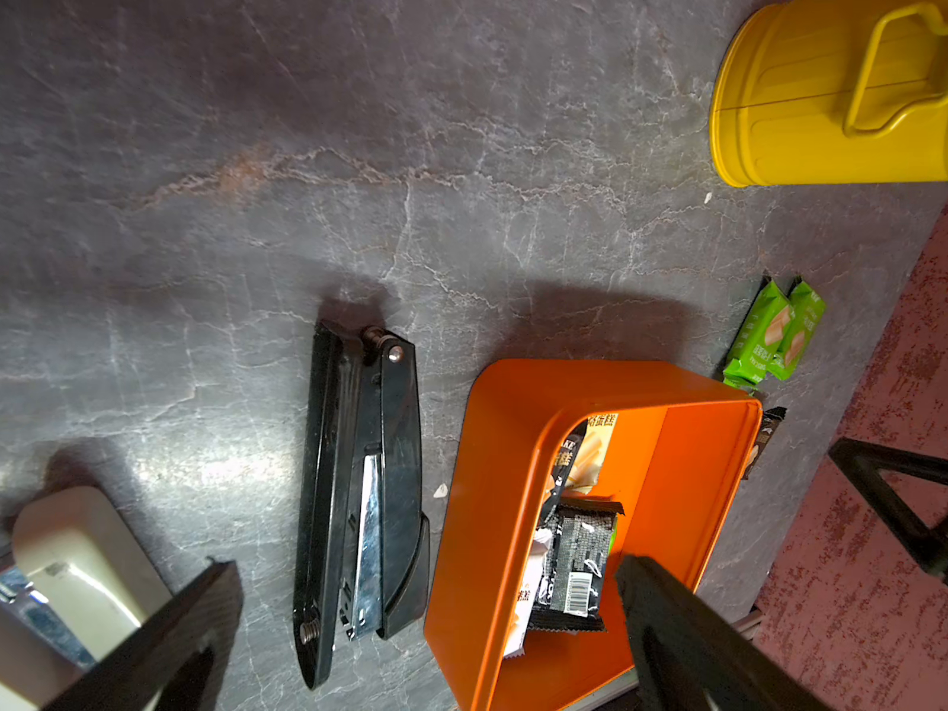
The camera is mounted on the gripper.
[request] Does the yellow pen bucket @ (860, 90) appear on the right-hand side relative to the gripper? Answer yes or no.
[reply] Yes.
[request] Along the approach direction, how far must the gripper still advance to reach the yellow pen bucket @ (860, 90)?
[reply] 14.3 cm.
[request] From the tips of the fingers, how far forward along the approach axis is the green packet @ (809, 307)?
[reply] 25.6 cm.
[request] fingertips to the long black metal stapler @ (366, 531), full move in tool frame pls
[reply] Left 2.8 cm, down 5.6 cm, forward 6.0 cm.
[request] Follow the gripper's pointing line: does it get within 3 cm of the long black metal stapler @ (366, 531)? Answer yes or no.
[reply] No.
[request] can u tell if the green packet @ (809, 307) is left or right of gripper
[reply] Right.
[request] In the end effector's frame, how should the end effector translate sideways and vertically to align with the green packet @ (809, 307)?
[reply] Right 32.1 cm, down 3.2 cm.
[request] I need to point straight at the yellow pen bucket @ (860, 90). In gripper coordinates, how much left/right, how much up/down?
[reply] Right 18.9 cm, up 10.5 cm.
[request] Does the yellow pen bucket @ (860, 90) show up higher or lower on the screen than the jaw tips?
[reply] Higher.
